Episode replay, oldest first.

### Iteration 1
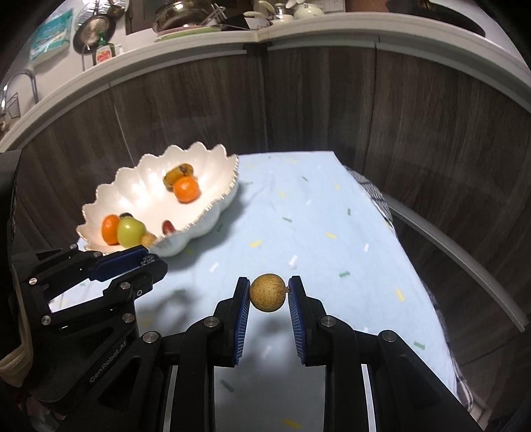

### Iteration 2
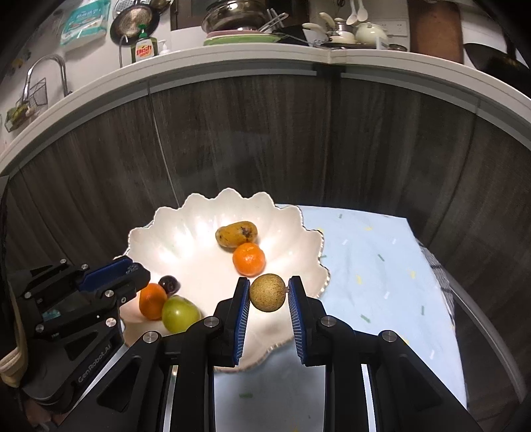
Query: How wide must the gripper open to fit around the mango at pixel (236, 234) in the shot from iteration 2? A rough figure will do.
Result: I'd put it at 33 millimetres.
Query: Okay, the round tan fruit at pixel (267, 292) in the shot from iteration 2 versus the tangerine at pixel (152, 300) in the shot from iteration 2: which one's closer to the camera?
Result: The round tan fruit is closer to the camera.
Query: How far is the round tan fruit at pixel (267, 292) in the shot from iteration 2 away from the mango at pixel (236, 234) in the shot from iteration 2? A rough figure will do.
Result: Somewhere around 186 millimetres.
